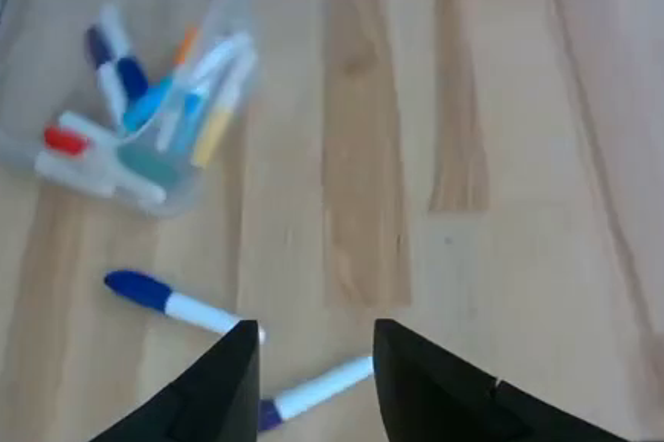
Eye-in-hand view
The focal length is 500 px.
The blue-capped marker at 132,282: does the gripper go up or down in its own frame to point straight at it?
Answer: down
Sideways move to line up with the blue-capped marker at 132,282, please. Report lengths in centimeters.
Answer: left by 9 cm
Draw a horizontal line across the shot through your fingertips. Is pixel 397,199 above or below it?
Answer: above
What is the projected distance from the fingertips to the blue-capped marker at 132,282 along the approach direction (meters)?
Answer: 0.14 m
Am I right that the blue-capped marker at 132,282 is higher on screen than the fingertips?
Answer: yes
